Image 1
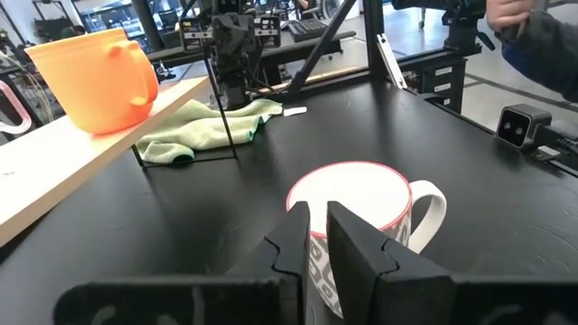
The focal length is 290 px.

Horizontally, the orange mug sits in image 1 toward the left.
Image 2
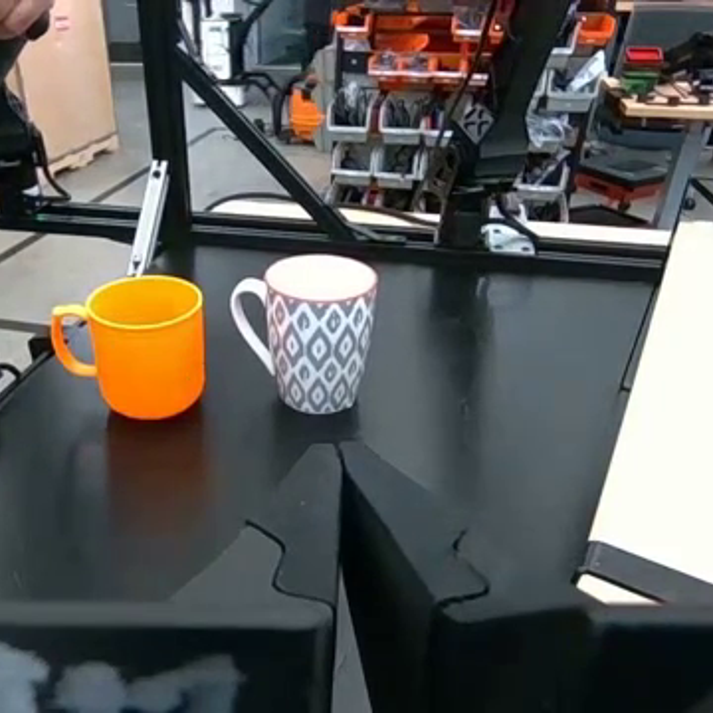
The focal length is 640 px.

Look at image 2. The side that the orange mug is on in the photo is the left.
